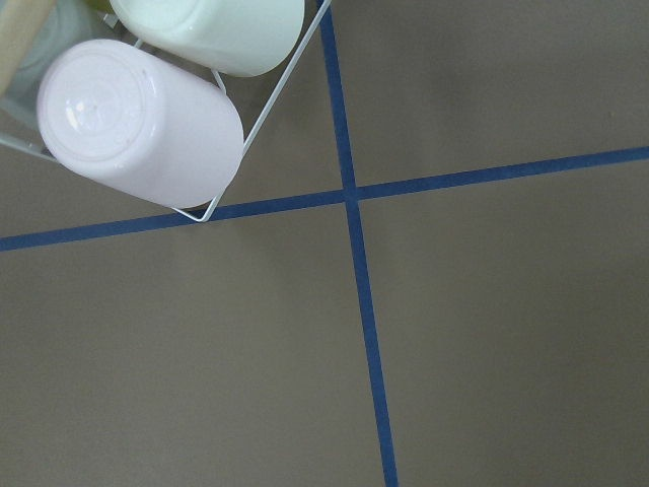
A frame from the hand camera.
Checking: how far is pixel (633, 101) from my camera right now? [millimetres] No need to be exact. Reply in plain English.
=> The camera is separated from pixel (633, 101) by 359 millimetres.
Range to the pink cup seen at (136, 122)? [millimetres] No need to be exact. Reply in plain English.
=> Looking through the camera, the pink cup seen at (136, 122) is about 192 millimetres away.
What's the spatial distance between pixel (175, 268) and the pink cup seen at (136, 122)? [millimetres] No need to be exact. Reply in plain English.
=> distance from pixel (175, 268) to the pink cup seen at (136, 122) is roughly 181 millimetres
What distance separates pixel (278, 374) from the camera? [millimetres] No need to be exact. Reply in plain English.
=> Pixel (278, 374) has a depth from the camera of 360 millimetres.
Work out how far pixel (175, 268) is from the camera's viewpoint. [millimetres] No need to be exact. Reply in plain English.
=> The estimated depth of pixel (175, 268) from the camera is 356 millimetres.
